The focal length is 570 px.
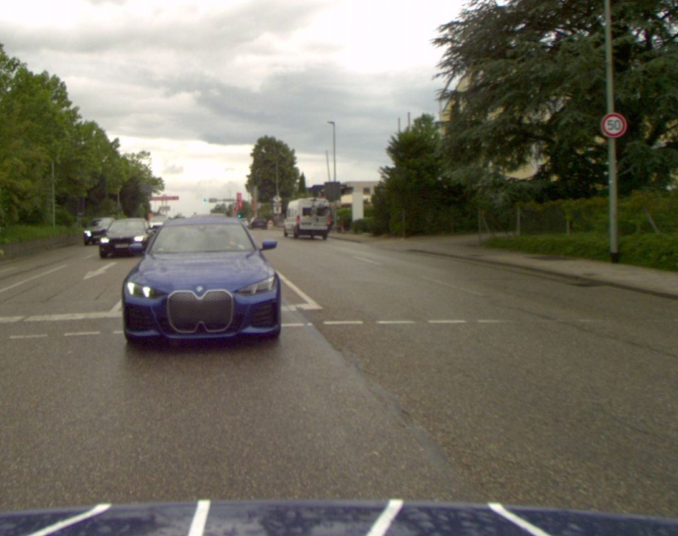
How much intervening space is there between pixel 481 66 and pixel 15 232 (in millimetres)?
22819

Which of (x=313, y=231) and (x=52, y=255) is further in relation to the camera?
(x=313, y=231)

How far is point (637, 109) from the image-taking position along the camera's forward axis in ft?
65.9

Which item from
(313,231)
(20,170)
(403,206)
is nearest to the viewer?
(20,170)

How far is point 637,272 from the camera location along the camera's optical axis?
1525 cm

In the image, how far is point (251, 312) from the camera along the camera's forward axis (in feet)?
21.2

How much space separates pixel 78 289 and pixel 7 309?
8.08 feet

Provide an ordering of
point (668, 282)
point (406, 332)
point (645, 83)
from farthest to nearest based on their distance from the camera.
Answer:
point (645, 83)
point (668, 282)
point (406, 332)

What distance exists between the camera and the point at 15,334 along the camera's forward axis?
7.40 m

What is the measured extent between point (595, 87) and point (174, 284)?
1703 centimetres

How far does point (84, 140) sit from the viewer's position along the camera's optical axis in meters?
37.2

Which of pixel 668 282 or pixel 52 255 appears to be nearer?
pixel 668 282

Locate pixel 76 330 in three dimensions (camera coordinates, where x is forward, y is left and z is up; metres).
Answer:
(7.68, 3.82, -0.93)

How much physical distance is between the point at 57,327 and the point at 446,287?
806 centimetres

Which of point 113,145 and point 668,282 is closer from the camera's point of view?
point 668,282

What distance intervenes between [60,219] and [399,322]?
102 feet

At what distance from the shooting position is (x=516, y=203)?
77.1 feet

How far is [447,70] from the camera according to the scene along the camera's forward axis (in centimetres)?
2424

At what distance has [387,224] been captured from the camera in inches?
1331

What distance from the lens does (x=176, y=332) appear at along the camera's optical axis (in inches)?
224

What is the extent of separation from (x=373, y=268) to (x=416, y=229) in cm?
1593

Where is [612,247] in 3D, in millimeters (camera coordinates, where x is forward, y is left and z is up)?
(16399, -6525, 615)

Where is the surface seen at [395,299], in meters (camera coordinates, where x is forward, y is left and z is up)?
(10.94, -0.86, -0.54)
